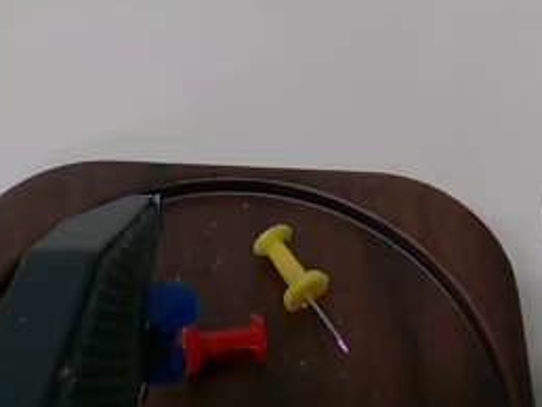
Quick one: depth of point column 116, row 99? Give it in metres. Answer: 0.170 metres
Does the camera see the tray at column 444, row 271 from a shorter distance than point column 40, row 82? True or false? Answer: true
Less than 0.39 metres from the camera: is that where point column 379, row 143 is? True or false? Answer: true
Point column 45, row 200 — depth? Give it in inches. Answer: 5.6 inches
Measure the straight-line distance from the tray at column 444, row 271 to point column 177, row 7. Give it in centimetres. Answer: 9.1 centimetres
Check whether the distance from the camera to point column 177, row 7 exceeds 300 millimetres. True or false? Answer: false
